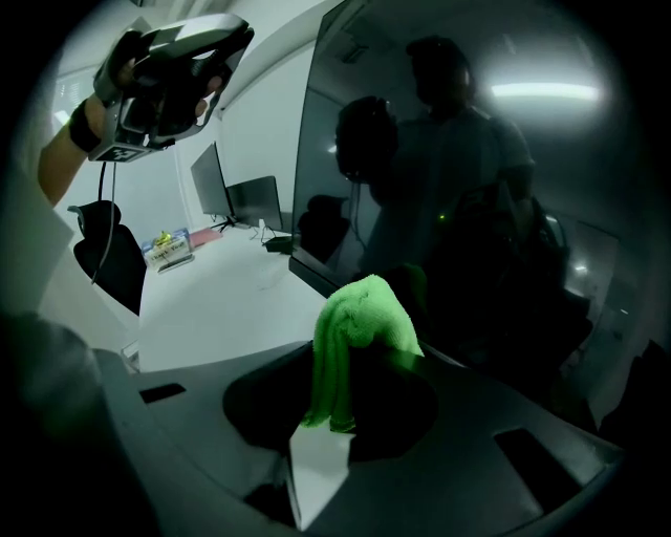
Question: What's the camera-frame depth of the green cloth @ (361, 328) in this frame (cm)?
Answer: 9.0 centimetres

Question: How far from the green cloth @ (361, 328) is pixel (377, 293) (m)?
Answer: 0.024 metres

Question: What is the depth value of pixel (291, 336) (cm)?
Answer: 24.3 centimetres

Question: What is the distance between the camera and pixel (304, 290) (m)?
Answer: 0.350 metres

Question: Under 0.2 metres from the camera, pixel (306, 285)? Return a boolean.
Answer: false

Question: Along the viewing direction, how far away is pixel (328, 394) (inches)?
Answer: 3.4 inches

